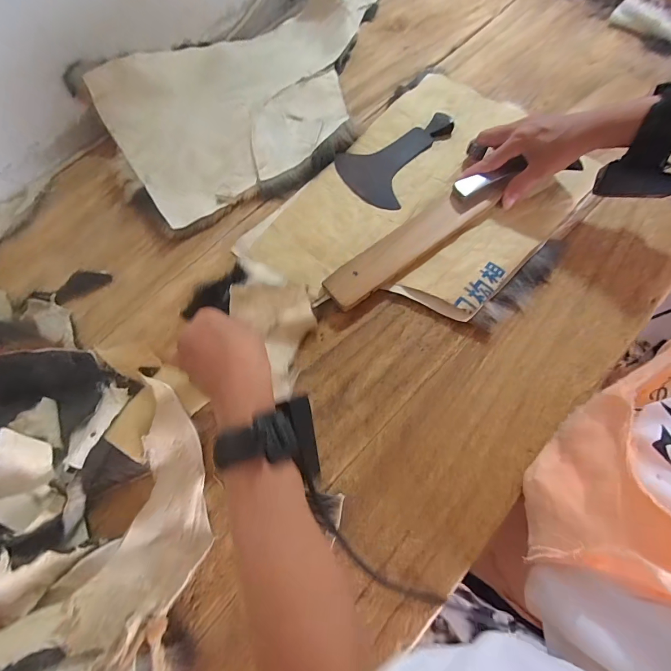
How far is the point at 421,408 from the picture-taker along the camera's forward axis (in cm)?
35.2

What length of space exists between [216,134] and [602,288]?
1.775 ft

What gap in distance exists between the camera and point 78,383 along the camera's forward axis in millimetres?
368

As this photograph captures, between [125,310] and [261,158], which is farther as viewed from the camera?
[261,158]

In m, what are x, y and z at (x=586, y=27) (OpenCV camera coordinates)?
(0.392, -0.480, 0.561)

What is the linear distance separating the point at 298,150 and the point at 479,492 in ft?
1.533

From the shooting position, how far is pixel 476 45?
0.565 meters

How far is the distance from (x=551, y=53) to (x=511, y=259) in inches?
15.34

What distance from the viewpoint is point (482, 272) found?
0.387 m

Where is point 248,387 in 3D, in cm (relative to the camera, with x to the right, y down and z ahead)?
(-6.2, 3.7, 25.1)

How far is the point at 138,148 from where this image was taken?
50.4 centimetres

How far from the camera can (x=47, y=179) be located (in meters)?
0.510

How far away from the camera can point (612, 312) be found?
379 mm

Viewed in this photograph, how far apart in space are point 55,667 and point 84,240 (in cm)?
44.1

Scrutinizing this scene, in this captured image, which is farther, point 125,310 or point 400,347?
point 125,310

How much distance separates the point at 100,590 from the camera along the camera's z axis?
289mm

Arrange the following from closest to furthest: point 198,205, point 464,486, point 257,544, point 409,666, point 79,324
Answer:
point 409,666 < point 257,544 < point 464,486 < point 79,324 < point 198,205

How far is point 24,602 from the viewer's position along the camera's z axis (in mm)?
300

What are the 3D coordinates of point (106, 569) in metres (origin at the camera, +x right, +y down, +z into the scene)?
(-0.193, 0.198, 0.301)

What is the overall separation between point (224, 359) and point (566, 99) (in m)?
0.578

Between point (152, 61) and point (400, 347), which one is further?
point (152, 61)

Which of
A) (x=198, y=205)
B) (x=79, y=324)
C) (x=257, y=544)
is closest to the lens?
(x=257, y=544)

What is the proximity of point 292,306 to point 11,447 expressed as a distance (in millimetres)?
289
